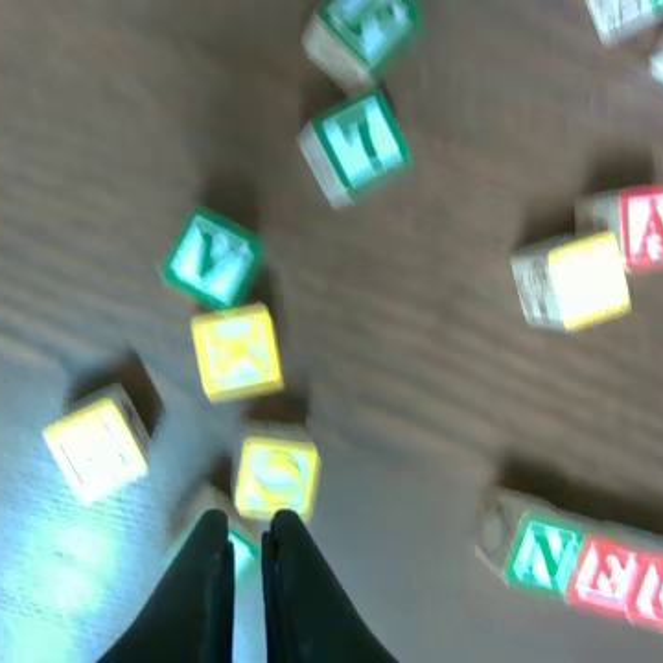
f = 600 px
Am I right that the yellow block @ column 232, row 332 is wider than 7 cm?
Answer: No.
how far between the yellow block @ column 232, row 332 and the yellow-edged block @ column 279, row 461
Use centimeters. Digits only.
Answer: 5
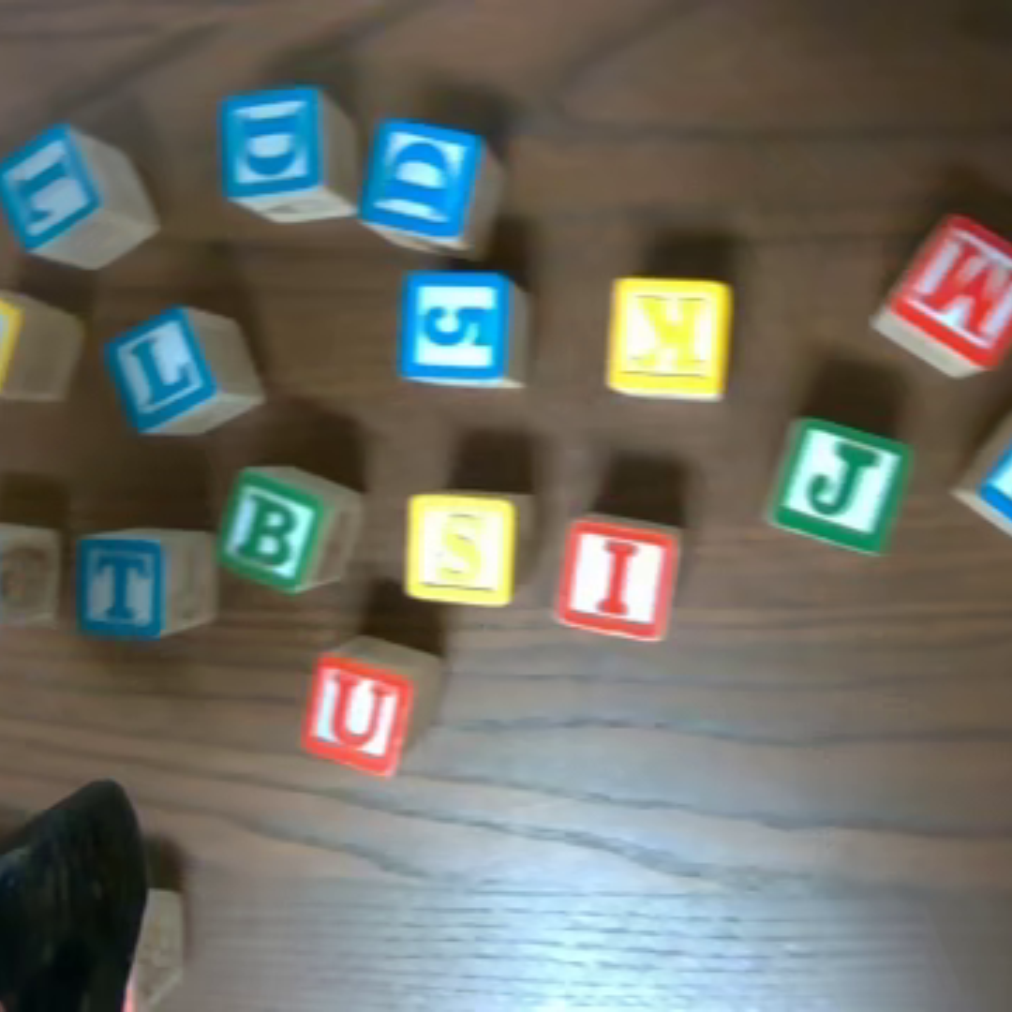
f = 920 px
Am I right that the blue block @ column 462, row 307 is wider than 1.9 cm?
Answer: Yes.
how far between the yellow block @ column 673, row 313 and the red-framed cube @ column 617, row 574
Use centimeters. Digits only.
Answer: 7
